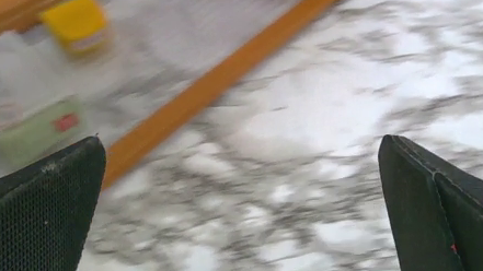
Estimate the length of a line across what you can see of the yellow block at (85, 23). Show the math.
Real size ≈ 4.1 cm
Opposite edges: (56, 38), (104, 15)
Apparent size = √((104 − 56)² + (38 − 15)²) = 53 px
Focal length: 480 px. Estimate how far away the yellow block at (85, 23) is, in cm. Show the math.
Depth = focal length × real size / apparent size = 480 × 4.1 / 53 = 37.1 cm
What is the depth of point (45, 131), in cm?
29.9
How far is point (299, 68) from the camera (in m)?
0.391
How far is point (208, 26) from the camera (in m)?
0.419
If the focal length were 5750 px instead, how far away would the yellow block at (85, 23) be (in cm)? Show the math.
Depth = focal length × real size / apparent size = 5750 × 4.1 / 53 = 444.8 cm
